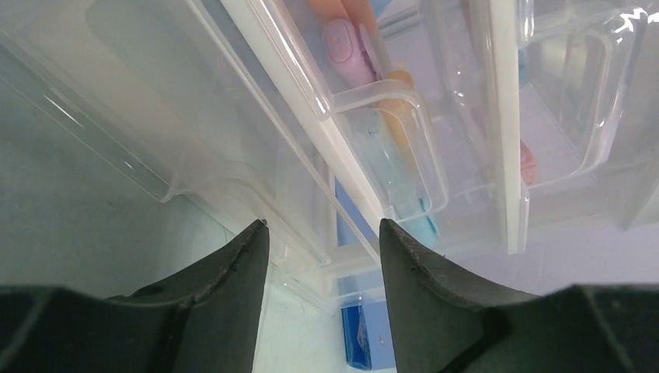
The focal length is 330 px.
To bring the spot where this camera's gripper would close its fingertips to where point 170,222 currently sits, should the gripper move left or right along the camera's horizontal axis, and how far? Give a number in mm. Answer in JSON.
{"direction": "left", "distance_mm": 65}

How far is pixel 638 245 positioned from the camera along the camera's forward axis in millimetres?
494

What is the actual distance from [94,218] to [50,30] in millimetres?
64

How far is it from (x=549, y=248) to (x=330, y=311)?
44.6 cm

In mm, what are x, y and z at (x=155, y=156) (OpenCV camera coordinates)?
(-74, -13, 140)

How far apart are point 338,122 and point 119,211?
3.29 inches

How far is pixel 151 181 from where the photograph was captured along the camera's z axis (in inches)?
5.28

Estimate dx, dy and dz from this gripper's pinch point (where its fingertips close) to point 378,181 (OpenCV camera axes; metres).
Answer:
(0.023, -0.021, 0.000)

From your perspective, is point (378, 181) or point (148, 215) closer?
point (148, 215)

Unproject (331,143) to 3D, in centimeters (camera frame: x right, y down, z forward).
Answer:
(0.0, -1.6, 11.7)

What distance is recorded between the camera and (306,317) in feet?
0.728

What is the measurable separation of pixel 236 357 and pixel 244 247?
0.034 metres

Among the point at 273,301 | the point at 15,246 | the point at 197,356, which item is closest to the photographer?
the point at 197,356

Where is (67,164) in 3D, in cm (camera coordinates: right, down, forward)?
(-8.4, -0.7, 10.5)

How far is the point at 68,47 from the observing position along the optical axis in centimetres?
11.3

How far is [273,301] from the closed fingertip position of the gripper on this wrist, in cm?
7.1

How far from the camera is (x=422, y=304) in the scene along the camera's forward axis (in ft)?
0.255

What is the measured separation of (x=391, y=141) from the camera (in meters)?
0.139

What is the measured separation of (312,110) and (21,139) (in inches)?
3.34

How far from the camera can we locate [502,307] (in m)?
0.043

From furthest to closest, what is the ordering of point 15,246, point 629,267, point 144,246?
point 629,267
point 144,246
point 15,246

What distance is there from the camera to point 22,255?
8.8 cm

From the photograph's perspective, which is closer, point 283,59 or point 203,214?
point 283,59

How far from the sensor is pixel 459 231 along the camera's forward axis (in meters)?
0.202

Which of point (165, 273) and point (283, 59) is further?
point (165, 273)

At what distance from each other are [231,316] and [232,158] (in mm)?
102

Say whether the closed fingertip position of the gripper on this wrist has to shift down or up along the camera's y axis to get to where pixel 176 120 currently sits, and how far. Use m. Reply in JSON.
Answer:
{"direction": "up", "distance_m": 0.047}
